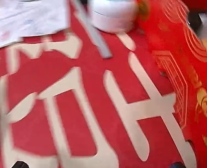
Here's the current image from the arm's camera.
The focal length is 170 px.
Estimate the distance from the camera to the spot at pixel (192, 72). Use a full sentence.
The distance from the camera to the spot at pixel (192, 72) is 0.137 m.
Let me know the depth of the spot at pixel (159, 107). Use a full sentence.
In camera coordinates, the spot at pixel (159, 107) has a depth of 0.177 m.
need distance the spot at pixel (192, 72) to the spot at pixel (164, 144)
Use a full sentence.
The Euclidean distance from the spot at pixel (192, 72) to the spot at pixel (164, 144) measures 0.075 m.
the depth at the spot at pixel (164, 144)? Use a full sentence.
The picture puts the spot at pixel (164, 144) at a depth of 0.154 m.
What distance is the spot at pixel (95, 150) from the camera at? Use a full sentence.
The camera is separated from the spot at pixel (95, 150) by 0.148 m.
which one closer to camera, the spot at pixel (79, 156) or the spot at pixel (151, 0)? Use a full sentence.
In this photo, of the spot at pixel (79, 156) and the spot at pixel (151, 0), the one closer to the camera is the spot at pixel (79, 156).
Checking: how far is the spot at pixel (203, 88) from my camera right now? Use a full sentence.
The camera is separated from the spot at pixel (203, 88) by 0.125 m.
